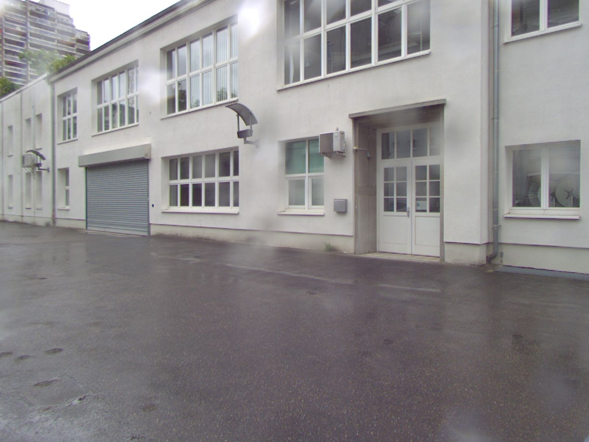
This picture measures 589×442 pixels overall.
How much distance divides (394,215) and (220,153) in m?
7.11

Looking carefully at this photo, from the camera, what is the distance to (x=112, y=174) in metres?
20.3

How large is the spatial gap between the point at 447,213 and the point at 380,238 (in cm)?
242

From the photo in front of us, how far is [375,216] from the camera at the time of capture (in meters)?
12.0

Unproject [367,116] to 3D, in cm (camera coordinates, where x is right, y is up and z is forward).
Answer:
(183, 258, 1128)

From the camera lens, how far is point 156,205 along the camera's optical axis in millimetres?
17816

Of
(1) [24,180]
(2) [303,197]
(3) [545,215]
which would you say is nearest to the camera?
(3) [545,215]

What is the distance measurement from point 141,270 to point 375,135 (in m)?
6.88

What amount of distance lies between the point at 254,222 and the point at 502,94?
7718mm

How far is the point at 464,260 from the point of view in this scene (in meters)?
9.85

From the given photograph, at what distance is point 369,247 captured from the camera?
11864 mm

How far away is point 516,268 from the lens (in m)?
9.43

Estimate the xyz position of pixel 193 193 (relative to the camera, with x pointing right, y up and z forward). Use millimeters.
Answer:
(-4612, 1208, 19769)

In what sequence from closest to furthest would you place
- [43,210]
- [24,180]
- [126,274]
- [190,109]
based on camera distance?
[126,274]
[190,109]
[43,210]
[24,180]

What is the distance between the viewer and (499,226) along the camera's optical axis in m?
9.80

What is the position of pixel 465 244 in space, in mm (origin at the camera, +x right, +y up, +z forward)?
(3691, -489, 9854)

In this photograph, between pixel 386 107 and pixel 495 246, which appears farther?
pixel 386 107

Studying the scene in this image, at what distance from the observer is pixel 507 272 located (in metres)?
8.99

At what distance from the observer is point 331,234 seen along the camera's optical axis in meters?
12.1

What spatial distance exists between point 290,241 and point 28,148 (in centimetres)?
2403

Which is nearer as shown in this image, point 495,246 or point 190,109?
point 495,246

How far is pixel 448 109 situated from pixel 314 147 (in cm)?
433

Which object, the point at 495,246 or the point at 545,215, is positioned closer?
the point at 545,215
